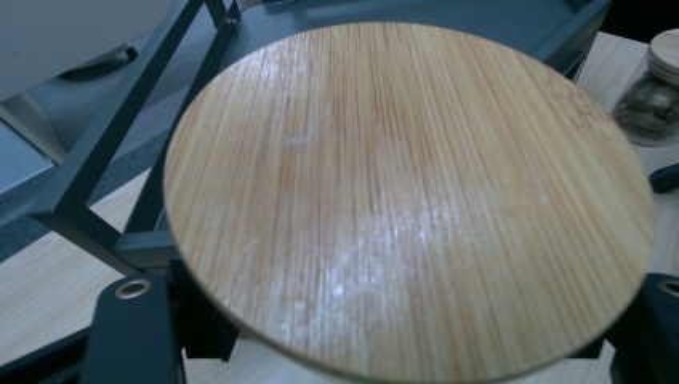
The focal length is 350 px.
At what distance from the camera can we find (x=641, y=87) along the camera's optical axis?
299 mm

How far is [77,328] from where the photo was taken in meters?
0.289

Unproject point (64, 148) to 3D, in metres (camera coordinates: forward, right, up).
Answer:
(1.361, -1.086, 0.176)

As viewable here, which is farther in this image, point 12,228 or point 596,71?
point 12,228

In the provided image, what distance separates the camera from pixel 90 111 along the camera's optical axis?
59.94 inches

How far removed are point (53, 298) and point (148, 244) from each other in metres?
0.239

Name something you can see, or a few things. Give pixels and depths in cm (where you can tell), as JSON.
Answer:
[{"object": "lid", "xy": [401, 199]}, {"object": "jar", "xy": [652, 92], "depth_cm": 29.0}]

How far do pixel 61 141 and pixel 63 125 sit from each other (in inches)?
4.98

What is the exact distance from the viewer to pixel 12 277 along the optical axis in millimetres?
325

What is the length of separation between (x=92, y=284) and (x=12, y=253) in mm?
1110

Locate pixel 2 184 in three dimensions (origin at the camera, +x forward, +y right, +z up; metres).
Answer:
(1.134, -1.107, 0.025)

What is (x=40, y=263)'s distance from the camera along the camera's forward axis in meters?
0.332

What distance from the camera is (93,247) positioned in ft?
0.510

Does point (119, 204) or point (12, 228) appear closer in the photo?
point (119, 204)

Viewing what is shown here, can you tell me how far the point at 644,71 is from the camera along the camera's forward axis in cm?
29.8

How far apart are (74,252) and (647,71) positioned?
0.544 meters

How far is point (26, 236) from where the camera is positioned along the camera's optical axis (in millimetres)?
1119

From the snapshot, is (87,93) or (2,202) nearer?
(2,202)
